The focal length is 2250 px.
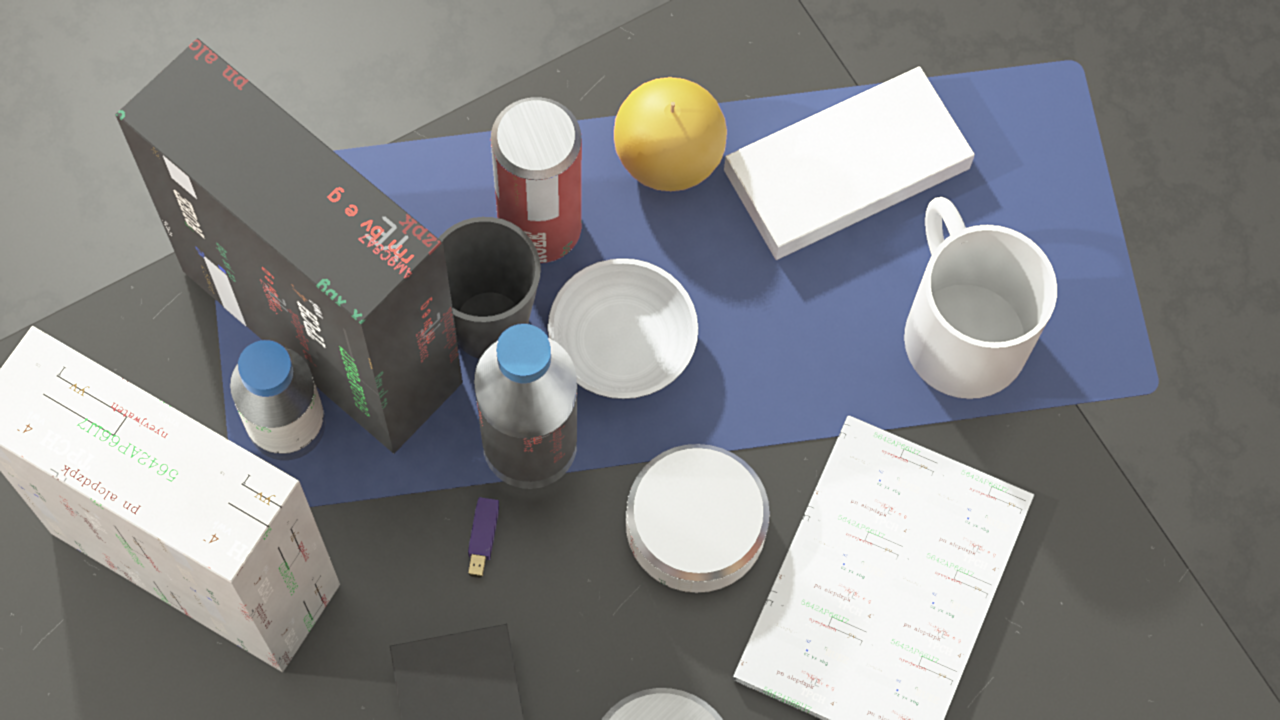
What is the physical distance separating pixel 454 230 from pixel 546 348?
0.138m

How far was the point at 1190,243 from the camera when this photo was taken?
2.318 m

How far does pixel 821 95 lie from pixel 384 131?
3.126 feet

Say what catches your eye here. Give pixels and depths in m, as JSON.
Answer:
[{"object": "bottle", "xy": [277, 401], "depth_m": 1.296}]

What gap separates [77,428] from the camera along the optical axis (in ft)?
3.800

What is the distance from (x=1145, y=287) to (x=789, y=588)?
1.068 metres

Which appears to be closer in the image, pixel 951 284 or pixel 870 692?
pixel 870 692

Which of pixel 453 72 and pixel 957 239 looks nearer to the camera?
pixel 957 239

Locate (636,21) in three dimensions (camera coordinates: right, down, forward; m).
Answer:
(-0.002, -0.224, 1.487)

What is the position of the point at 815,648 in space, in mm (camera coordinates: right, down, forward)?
(104, 171, 1332)

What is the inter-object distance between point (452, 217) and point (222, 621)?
1.013 feet

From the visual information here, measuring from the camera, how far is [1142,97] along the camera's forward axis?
2375 millimetres

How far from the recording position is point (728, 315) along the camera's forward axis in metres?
1.415

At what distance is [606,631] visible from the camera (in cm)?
134.3

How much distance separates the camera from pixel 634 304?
141.1 centimetres

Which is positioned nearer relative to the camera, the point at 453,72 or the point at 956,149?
the point at 956,149

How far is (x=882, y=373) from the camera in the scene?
140.4 centimetres

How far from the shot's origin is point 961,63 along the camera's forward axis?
238.3cm
